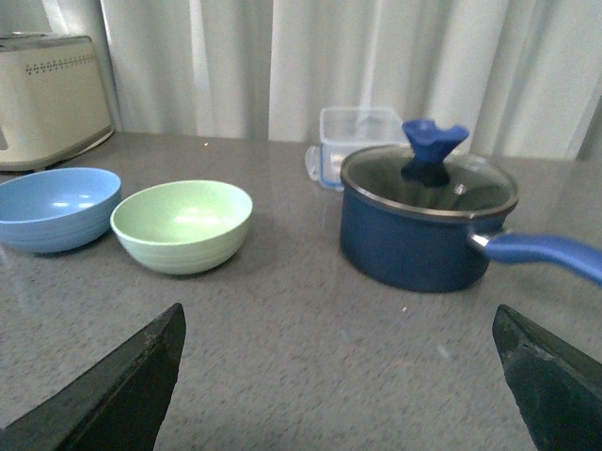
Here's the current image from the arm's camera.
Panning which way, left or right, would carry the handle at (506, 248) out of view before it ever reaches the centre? left
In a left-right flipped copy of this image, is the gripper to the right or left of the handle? right
